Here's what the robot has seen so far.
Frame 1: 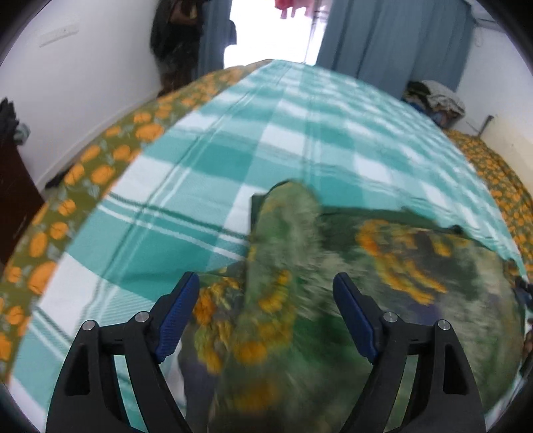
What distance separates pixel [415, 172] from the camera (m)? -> 0.344
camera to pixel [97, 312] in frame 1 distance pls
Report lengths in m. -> 0.130
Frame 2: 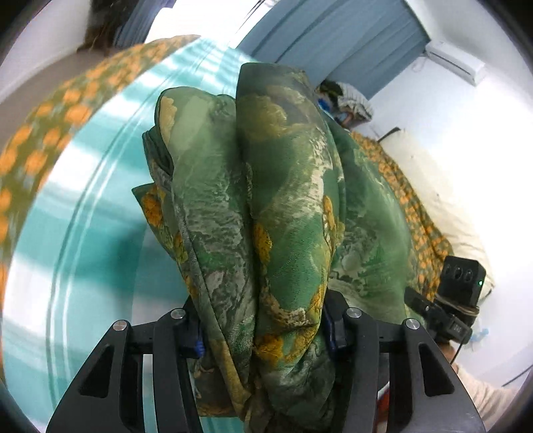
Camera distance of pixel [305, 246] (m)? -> 0.065
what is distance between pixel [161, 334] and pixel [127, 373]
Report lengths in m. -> 0.022
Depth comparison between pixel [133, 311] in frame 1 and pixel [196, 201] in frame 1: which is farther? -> pixel [196, 201] in frame 1
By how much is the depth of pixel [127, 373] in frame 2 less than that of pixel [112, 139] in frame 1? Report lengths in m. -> 0.196
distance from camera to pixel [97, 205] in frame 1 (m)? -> 0.186
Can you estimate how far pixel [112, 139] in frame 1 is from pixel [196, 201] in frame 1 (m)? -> 0.204
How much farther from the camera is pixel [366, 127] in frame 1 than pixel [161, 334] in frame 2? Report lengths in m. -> 0.370
